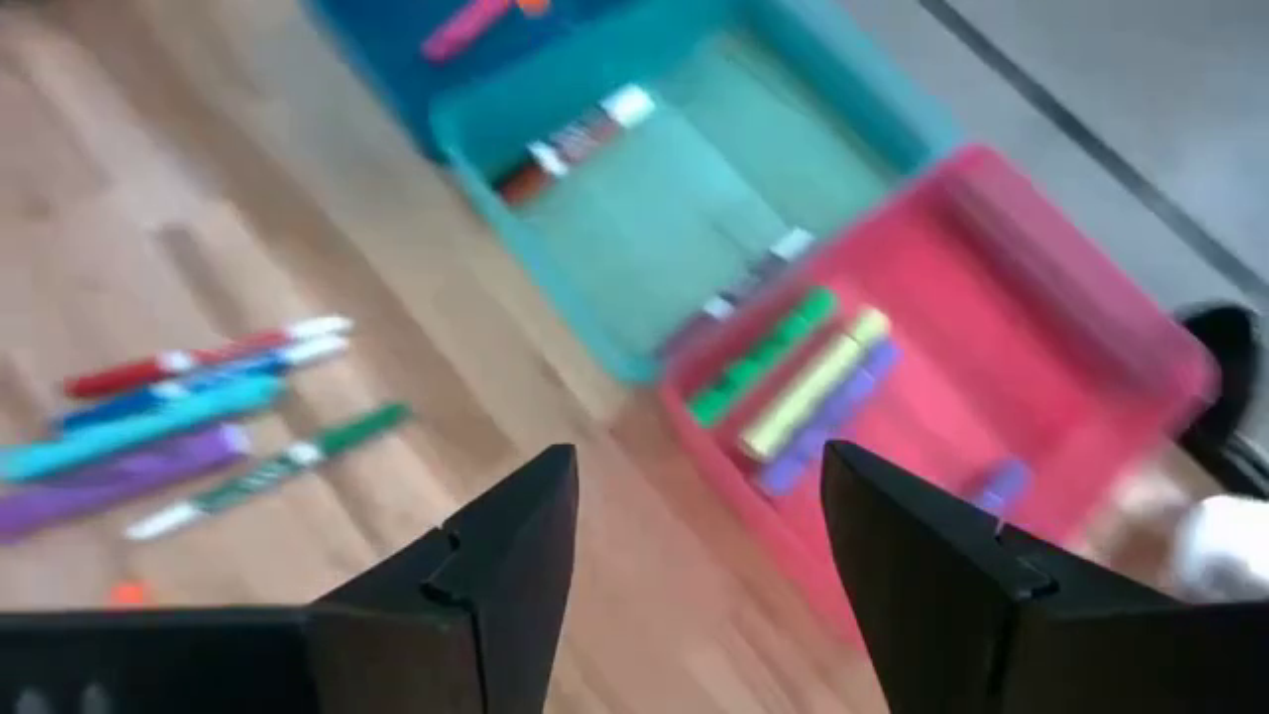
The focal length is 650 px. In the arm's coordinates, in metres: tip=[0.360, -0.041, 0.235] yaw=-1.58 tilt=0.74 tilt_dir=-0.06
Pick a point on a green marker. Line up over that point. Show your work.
Green marker: pixel (338, 439)
Spot straight below the gripper: (640, 567)
Offset right in the image ≈ -0.159 m
Offset up in the image ≈ 0.060 m
Image right, in the arm's axes = (cos(yaw), sin(yaw)) = (cos(-1.58), sin(-1.58)) = (-0.009, -1.000)
Image up, in the arm's axes = (-sin(yaw), cos(yaw)) = (1.000, -0.009)
Move = offset right × image right + offset up × image up = -0.159 × (-0.009, -1.000) + 0.060 × (1.000, -0.009) = (0.061, 0.158) m
Target = tip + move = (0.360, -0.041) + (0.061, 0.158) = (0.421, 0.117) m
Distance to move = √(0.061² + 0.158²) = 0.169 m
Lined up already (within 0.02 m)? 0.169 ≥ 0.02, so no
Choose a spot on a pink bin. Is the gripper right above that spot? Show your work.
Pink bin: pixel (1051, 375)
Spot straight below the gripper: (640, 567)
Offset right in the image ≈ 0.259 m
Offset up in the image ≈ 0.117 m
Image right, in the arm's axes = (cos(yaw), sin(yaw)) = (cos(-1.58), sin(-1.58)) = (-0.009, -1.000)
Image up, in the arm's axes = (-sin(yaw), cos(yaw)) = (1.000, -0.009)
Move = offset right × image right + offset up × image up = 0.259 × (-0.009, -1.000) + 0.117 × (1.000, -0.009) = (0.115, -0.260) m
Target = tip + move = (0.360, -0.041) + (0.115, -0.260) = (0.475, -0.301) m
Distance to move = √(0.115² + (-0.260)²) = 0.284 m
Lined up (within 0.02 m)? 0.284 ≥ 0.02, so no
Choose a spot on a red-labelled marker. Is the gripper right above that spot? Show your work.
Red-labelled marker: pixel (173, 363)
Spot straight below the gripper: (640, 567)
Offset right in the image ≈ -0.247 m
Offset up in the image ≈ 0.097 m
Image right, in the arm's axes = (cos(yaw), sin(yaw)) = (cos(-1.58), sin(-1.58)) = (-0.009, -1.000)
Image up, in the arm's axes = (-sin(yaw), cos(yaw)) = (1.000, -0.009)
Move = offset right × image right + offset up × image up = -0.247 × (-0.009, -1.000) + 0.097 × (1.000, -0.009) = (0.099, 0.246) m
Target = tip + move = (0.360, -0.041) + (0.099, 0.246) = (0.459, 0.205) m
Distance to move = √(0.099² + 0.246²) = 0.265 m
Lined up (within 0.02 m)? 0.265 ≥ 0.02, so no
